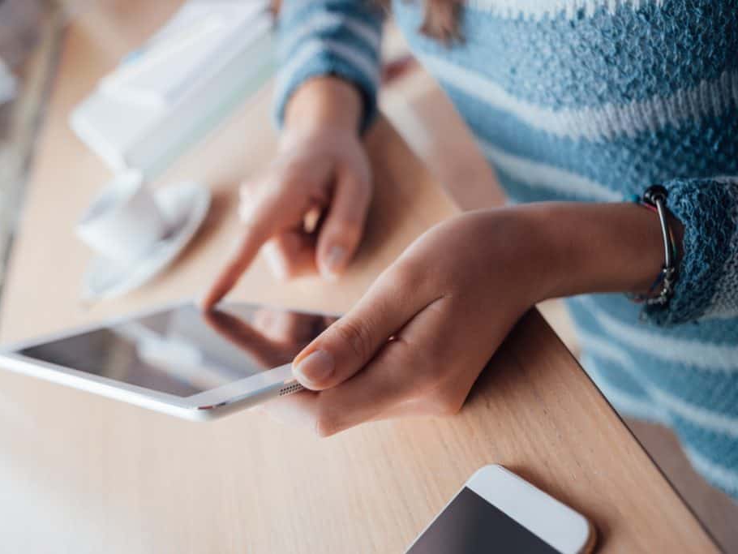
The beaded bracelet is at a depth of 391 millimetres.
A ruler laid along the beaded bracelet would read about 60 millimetres.
